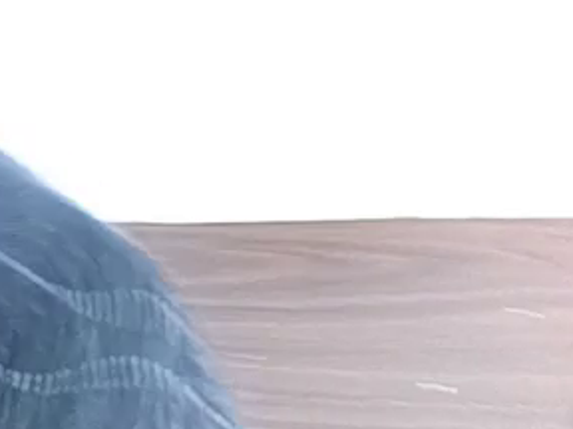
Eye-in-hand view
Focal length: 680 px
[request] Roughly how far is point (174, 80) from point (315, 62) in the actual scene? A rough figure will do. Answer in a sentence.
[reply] It's about 5 inches.
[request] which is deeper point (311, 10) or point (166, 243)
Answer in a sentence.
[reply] Point (166, 243) is farther.
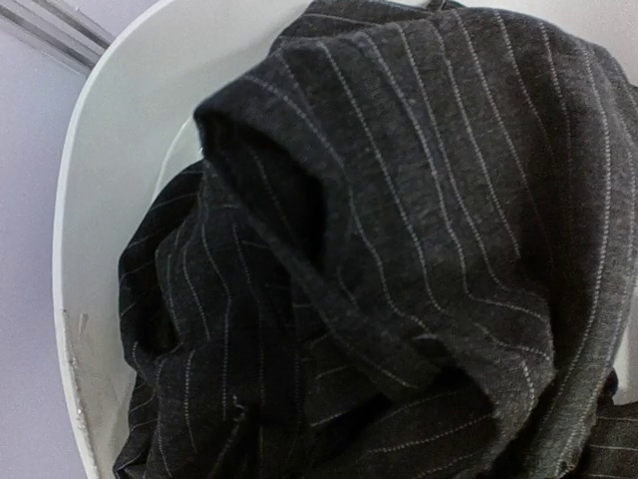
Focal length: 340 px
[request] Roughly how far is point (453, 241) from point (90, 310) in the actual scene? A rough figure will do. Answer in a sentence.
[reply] It's about 5 inches.
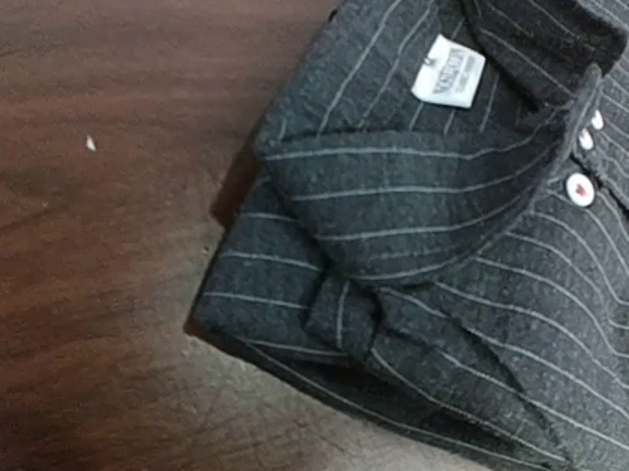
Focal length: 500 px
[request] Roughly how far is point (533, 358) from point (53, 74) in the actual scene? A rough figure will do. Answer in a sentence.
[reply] It's about 7 inches.
